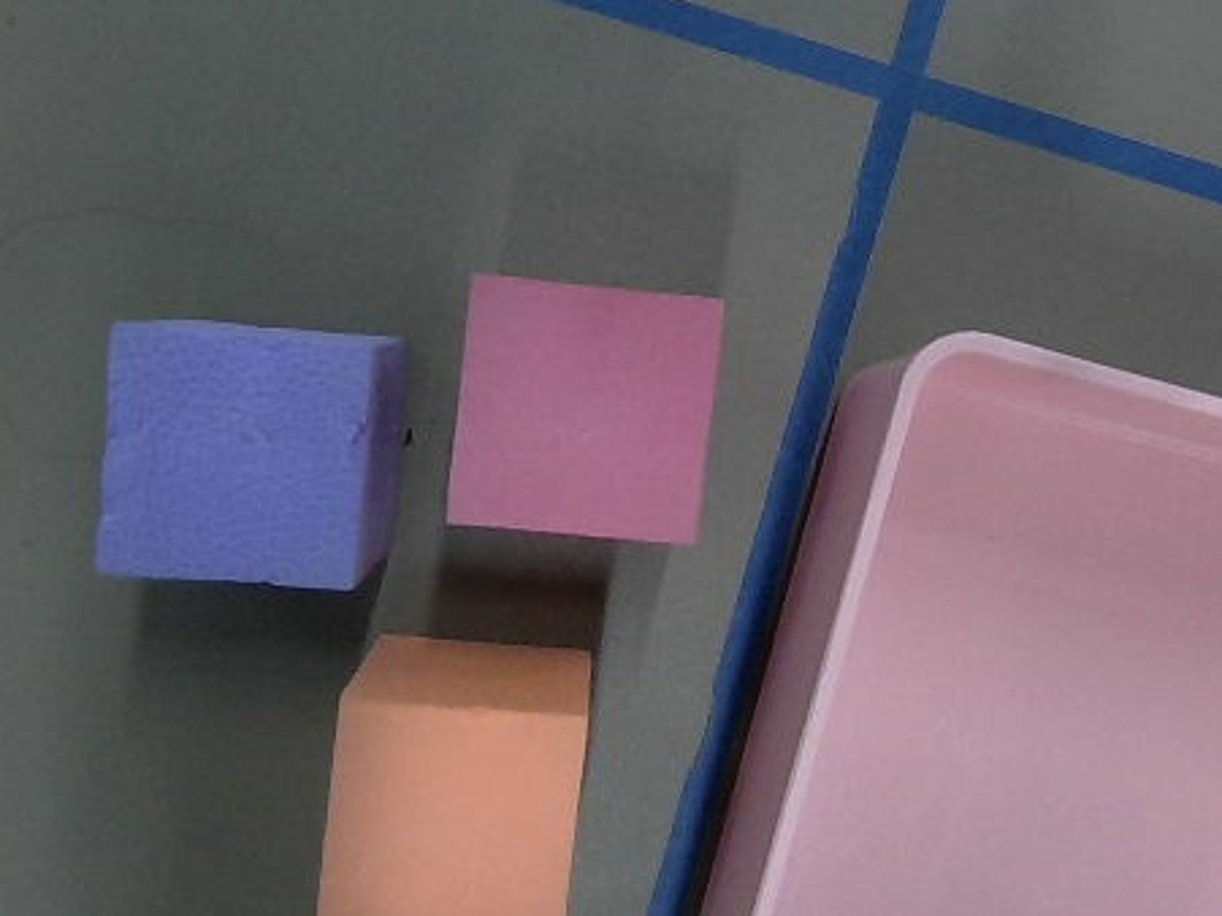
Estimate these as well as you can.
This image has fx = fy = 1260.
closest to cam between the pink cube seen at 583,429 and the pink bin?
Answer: The pink cube.
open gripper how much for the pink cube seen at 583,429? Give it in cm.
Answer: Approx. 5.9 centimetres.
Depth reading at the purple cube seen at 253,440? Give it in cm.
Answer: Approx. 28.9 centimetres.
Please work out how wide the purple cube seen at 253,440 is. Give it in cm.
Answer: Approx. 6.9 centimetres.
